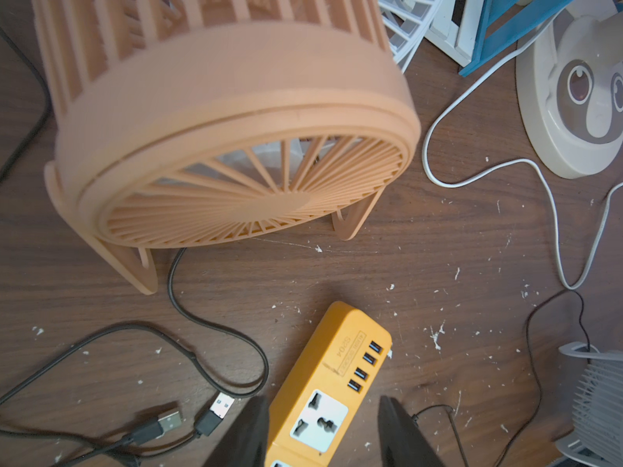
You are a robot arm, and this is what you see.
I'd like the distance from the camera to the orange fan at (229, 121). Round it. 6 centimeters
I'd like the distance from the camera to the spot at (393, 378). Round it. 25 centimeters
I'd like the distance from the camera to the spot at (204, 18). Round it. 7 centimeters
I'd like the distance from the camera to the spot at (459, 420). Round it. 27 centimeters
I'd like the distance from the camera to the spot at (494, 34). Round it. 24 centimeters
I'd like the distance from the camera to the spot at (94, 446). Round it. 16 centimeters
